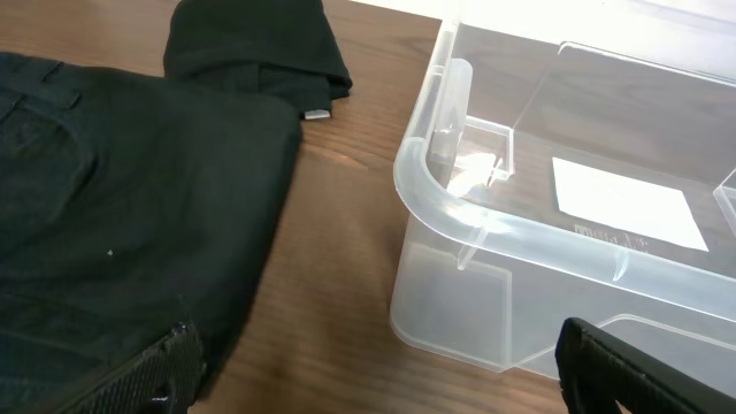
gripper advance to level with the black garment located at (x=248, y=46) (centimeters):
28.5
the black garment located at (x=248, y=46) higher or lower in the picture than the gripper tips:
higher
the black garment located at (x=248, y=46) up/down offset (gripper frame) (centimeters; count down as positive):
-5.6
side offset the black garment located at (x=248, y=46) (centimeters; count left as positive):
10.7
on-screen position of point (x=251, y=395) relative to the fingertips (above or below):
below
